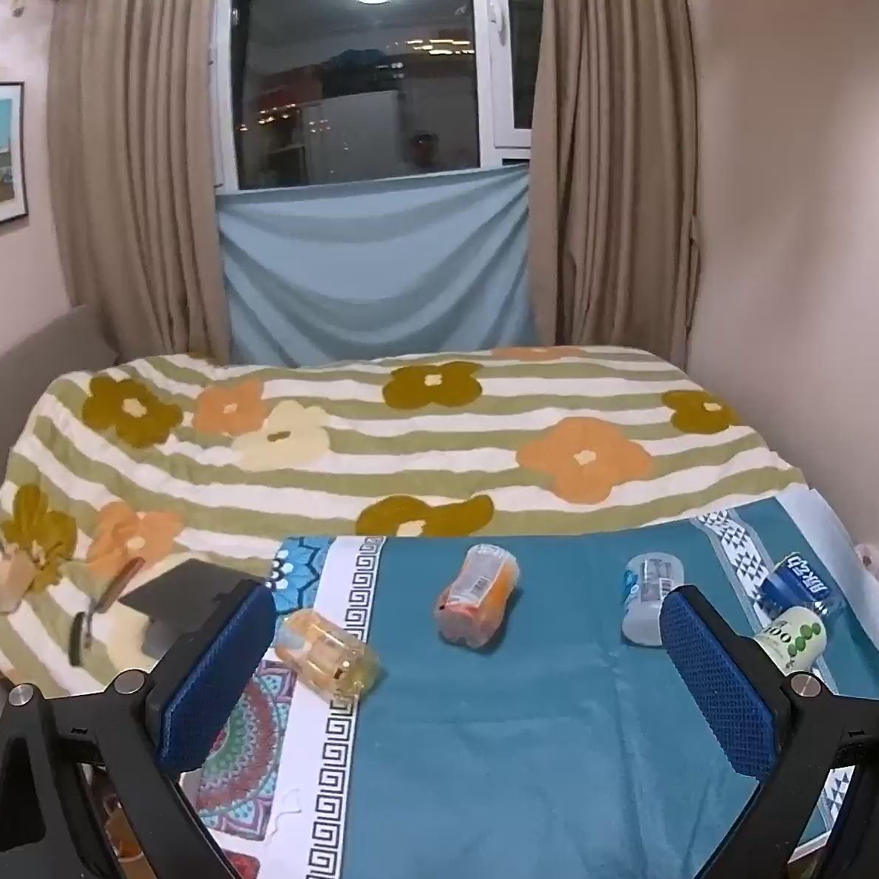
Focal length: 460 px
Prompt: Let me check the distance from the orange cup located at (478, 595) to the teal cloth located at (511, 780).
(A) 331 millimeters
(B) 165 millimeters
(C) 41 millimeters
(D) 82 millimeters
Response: (B)

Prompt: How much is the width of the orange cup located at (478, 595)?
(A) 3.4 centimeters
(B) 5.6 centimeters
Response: (B)

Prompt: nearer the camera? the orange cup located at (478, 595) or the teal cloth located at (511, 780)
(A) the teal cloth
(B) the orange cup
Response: (A)

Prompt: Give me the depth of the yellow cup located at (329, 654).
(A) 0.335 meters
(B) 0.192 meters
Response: (A)

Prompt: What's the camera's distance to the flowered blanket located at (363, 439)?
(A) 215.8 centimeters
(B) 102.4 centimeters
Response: (B)

